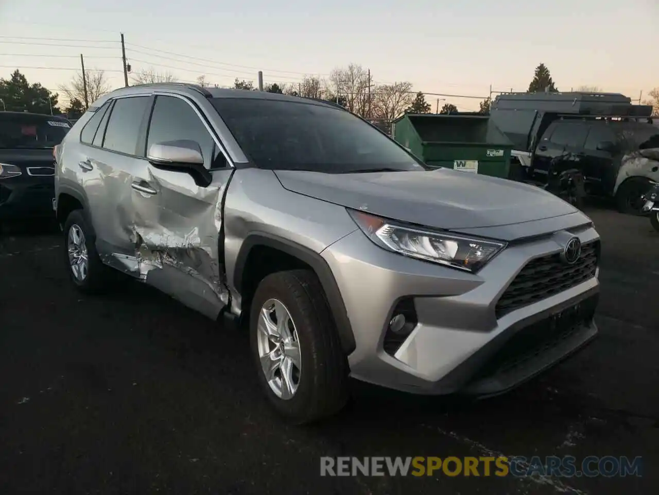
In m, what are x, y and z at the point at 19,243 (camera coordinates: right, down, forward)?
(-4.13, -0.05, 7.18)

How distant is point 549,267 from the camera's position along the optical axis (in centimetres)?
258

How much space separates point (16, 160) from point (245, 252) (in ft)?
19.6

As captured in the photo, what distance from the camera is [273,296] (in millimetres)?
2740

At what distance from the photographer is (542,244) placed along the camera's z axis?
254 cm

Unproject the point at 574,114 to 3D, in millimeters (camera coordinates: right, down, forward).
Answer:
(5820, -3145, 12781)

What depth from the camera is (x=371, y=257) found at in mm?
2312

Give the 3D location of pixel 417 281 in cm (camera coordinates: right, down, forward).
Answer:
(37, 14, 226)

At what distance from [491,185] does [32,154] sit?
6938mm

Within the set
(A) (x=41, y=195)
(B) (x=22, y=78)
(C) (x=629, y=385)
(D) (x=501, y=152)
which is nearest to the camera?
(C) (x=629, y=385)

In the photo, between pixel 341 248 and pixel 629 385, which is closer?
pixel 341 248

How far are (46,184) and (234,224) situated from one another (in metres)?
5.73

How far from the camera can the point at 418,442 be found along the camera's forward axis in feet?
9.07

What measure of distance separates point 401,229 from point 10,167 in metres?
6.81

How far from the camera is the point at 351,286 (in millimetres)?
2357

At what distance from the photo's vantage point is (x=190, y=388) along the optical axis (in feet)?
10.7

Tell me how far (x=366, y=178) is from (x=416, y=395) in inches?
49.1

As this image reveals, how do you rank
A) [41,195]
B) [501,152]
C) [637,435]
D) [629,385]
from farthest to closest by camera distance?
[501,152], [41,195], [629,385], [637,435]

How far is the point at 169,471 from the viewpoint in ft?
8.16

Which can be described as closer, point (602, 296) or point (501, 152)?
point (602, 296)

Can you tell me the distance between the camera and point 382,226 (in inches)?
94.0

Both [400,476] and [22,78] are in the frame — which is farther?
[22,78]

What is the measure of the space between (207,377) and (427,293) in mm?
1775
